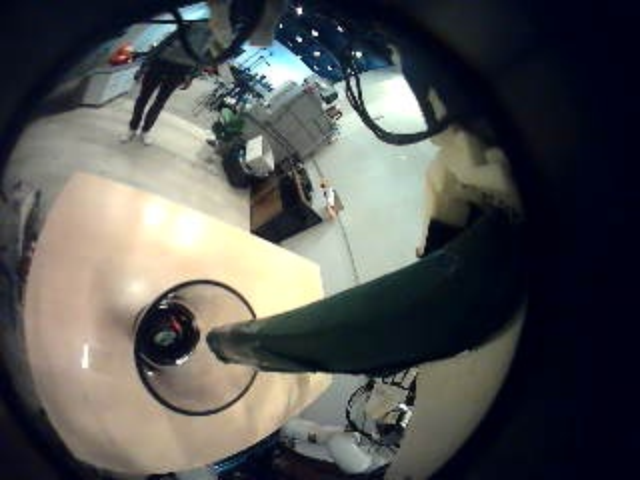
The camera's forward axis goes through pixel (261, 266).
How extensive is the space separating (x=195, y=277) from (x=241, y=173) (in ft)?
5.364

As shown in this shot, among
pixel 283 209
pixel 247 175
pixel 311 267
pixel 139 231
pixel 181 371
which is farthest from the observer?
pixel 247 175

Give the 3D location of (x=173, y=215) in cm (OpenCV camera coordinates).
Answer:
(-23.9, -13.9, 35.8)

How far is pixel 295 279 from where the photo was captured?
2.308 feet

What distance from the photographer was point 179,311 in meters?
0.227

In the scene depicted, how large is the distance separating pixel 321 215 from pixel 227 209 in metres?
0.998

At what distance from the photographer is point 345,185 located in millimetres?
1372

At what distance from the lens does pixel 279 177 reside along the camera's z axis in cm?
155.8

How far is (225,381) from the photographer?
0.428ft

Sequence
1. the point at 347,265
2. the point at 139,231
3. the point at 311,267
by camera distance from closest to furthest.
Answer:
the point at 139,231 < the point at 311,267 < the point at 347,265

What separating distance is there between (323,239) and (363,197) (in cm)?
60.0

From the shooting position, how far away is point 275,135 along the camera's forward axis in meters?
1.472

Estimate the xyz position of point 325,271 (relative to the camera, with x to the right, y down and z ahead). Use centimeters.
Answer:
(62.2, 4.8, 138.8)

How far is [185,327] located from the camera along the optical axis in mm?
237

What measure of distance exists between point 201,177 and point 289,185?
95.9cm

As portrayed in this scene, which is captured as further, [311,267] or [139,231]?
[311,267]

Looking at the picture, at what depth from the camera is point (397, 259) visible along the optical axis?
3.047ft

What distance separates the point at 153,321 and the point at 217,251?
0.885 ft

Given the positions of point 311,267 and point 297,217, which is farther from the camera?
point 297,217

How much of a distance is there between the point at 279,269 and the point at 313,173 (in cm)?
177.3

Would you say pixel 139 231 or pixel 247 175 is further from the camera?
pixel 247 175

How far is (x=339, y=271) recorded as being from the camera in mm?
1286

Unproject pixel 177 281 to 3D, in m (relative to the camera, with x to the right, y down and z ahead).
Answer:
(-0.199, 0.035, 0.325)
